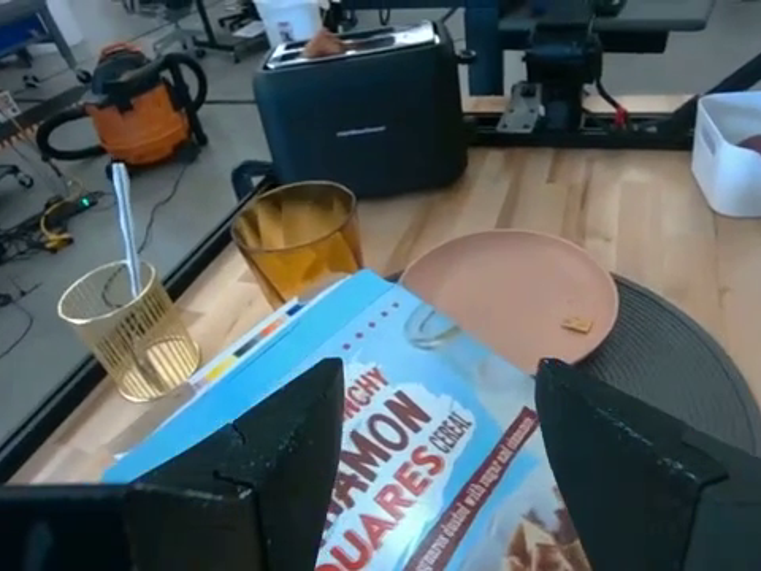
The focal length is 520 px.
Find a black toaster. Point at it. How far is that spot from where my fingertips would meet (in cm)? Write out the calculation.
Where the fingertips would meet: at (442, 380), depth ≈ 11.0 cm
Black toaster: at (360, 108), depth ≈ 58.9 cm
Forward = object depth − fingertip depth = 58.9 − 11.0 = 47.9 cm
Right of the fingertips ≈ -4.9 cm
Down from the fingertips ≈ -22.8 cm
Distance = √(forward² + right² + down²) = √(47.9² + (-4.9)² + (-22.8)²) = 53.3 cm
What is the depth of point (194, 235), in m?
2.34
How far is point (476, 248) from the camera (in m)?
0.55
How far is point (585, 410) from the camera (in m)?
0.08
